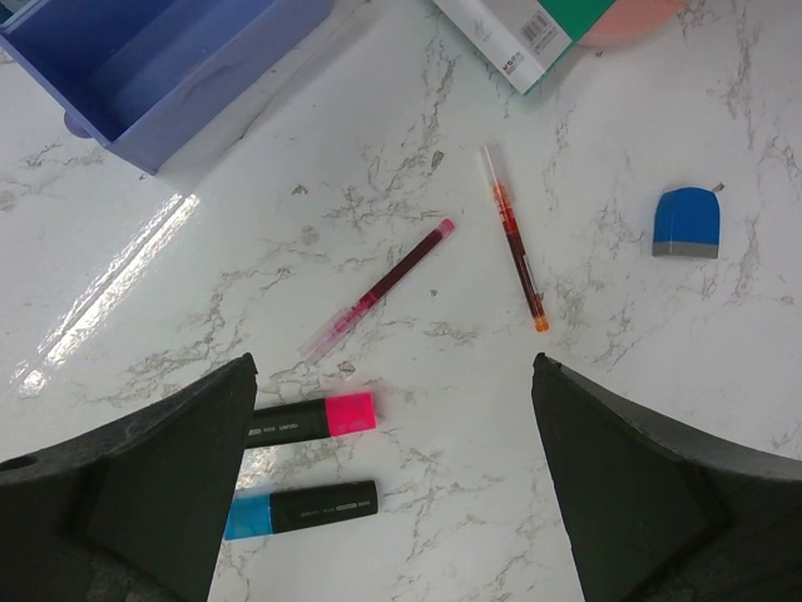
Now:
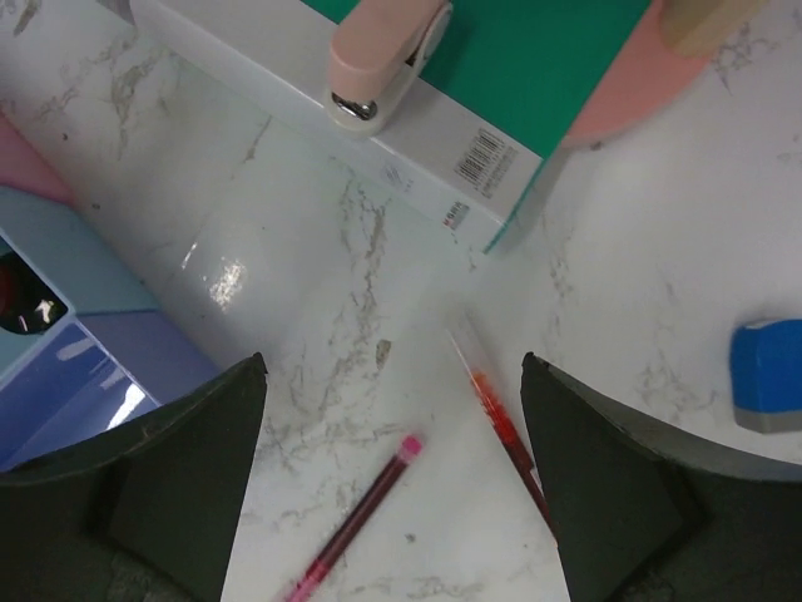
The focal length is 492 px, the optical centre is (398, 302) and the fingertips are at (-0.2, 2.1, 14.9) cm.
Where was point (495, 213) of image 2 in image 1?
[540, 65]
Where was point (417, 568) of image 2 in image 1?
[434, 315]
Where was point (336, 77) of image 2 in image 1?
out of view
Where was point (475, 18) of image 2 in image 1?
out of view
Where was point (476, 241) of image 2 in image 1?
[515, 93]
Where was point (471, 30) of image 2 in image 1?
out of view
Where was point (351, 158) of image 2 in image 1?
[453, 10]
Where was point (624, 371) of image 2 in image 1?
[590, 207]
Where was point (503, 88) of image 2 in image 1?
out of view
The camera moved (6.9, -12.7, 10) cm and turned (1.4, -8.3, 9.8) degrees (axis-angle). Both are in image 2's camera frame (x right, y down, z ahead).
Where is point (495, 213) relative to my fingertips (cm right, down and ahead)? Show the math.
Match in image 1: (540, 65)
Lens distortion: small
Corrected for the turn = (540, 65) rotated by (-1.4, 8.3, -9.8) degrees = (574, 41)
Parallax in y = 41 - 213 = -172 px
Pixels from centre = 41 - 302 = -261 px
Depth = (focal length * move down - pixels from centre * move ahead) / parallax = (492 * (-12.7) - (-261) * 10) / (-172) = (-6248.4 - (-2610)) / (-172) = -3638.4 / (-172) = 21.2 cm
Right of the camera = (x - centre x) * depth / focal length = (495 - 398) * 21.2 / 492 = 4.2 cm
Down from the camera = (y - centre y) * depth / focal length = (213 - 302) * 21.2 / 492 = -3.8 cm
From the fingertips = (right, down, depth) - fingertips = (4.2, -3.8, 21.2) - (-0.2, 2.1, 14.9) = (4.4, -5.9, 6.3) cm
Would the fingertips close on that exact spot? no
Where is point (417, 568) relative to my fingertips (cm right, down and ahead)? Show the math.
Match in image 1: (434, 315)
Lens distortion: small
Corrected for the turn = (434, 315) rotated by (-1.4, 8.3, -9.8) degrees = (509, 315)
Parallax in y = 315 - 568 = -253 px
Pixels from centre = 315 - 302 = 13 px
Depth = (focal length * move down - pixels from centre * move ahead) / parallax = (492 * (-12.7) - 13 * 10) / (-253) = (-6248.4 - 130) / (-253) = -6378.4 / (-253) = 25.2 cm
Right of the camera ~ 1.0 cm
Down from the camera ~ 13.8 cm
From the fingertips = (right, down, depth) - fingertips = (1.0, 13.8, 25.2) - (-0.2, 2.1, 14.9) = (1.2, 11.7, 10.3) cm
Would the fingertips close on that exact spot? no
